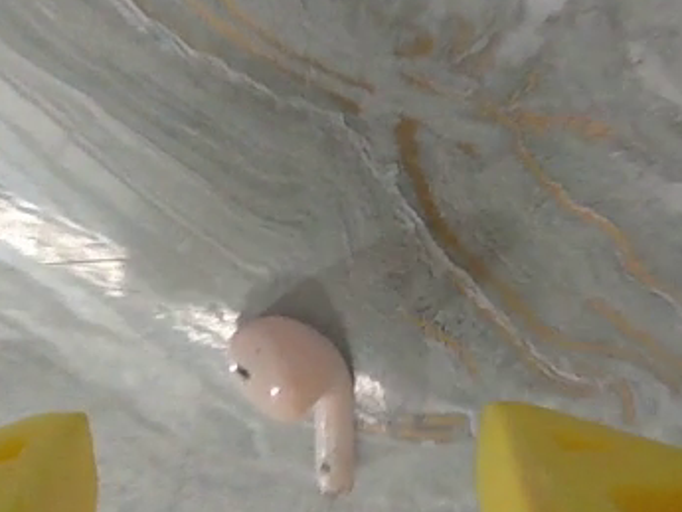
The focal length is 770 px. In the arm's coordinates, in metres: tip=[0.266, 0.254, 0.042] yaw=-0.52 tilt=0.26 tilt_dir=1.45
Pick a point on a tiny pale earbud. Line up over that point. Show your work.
Tiny pale earbud: pixel (289, 370)
Where the gripper would land: (299, 363)
Offset right in the image ≈ -0.002 m
Offset up in the image ≈ -0.001 m
Image right, in the arm's axes = (cos(yaw), sin(yaw)) = (cos(-0.52), sin(-0.52)) = (0.868, -0.497)
Image up, in the arm's axes = (-sin(yaw), cos(yaw)) = (0.497, 0.868)
Move = offset right × image right + offset up × image up = -0.002 × (0.868, -0.497) + (-0.001) × (0.497, 0.868) = (-0.002, 0.000) m
Goal = tip + move = (0.266, 0.254) + (-0.002, 0.000) = (0.264, 0.254) m
Distance to move = √((-0.002)² + 0.000²) = 0.002 m
Lined up before moving (within 0.02 m)? 0.002 < 0.02, so yes
